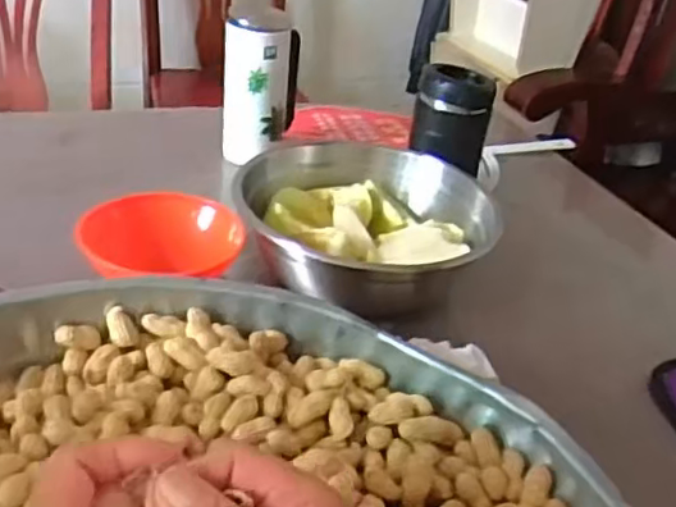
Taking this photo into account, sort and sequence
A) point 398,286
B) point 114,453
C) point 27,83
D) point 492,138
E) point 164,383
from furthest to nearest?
point 492,138, point 27,83, point 398,286, point 164,383, point 114,453

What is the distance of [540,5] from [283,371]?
1.281m

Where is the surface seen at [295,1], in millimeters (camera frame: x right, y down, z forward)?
(-98, -576, 1781)

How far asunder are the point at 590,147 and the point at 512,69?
0.367m

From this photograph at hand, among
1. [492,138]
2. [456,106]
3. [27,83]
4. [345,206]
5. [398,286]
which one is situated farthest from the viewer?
[492,138]

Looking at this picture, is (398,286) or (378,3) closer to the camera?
(398,286)

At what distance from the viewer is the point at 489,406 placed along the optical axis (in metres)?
0.495

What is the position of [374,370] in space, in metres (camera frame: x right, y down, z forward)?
(0.024, 0.077, 0.511)

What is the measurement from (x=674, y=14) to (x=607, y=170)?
40.5 centimetres

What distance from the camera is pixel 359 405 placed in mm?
488

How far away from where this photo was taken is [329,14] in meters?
1.765

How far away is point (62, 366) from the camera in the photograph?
491mm

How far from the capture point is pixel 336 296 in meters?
0.628

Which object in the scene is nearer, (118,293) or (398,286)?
(118,293)

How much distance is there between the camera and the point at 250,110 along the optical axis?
827 mm

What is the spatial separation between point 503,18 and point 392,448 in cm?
148.1

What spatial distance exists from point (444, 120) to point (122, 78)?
3.789 ft

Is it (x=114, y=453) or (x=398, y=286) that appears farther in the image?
(x=398, y=286)

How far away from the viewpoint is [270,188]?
68.2cm

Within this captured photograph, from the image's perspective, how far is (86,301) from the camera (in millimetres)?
516

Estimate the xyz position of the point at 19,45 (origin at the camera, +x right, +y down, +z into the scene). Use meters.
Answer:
(-0.564, -0.369, 1.375)

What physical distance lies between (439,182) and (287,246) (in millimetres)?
178

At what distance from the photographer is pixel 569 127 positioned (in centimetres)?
169.3
